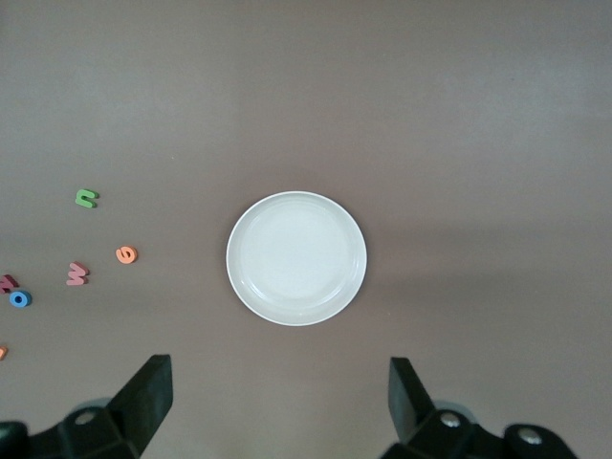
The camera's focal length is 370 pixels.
### I'd like the distance from the camera to the surface at (348,109). Give it in millimetres. No need to be exact. Return JSON.
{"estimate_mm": 505}

### What's the distance to the surface at (461,94) from the camera position? Give it in millimetres. No need to be exact. Return JSON.
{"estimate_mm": 504}

### If you measured straight from the surface at (478,406) to the surface at (218,139) with a ruler, what would you get? Give it in millimetres. No need to be exact. Return JSON.
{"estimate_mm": 587}

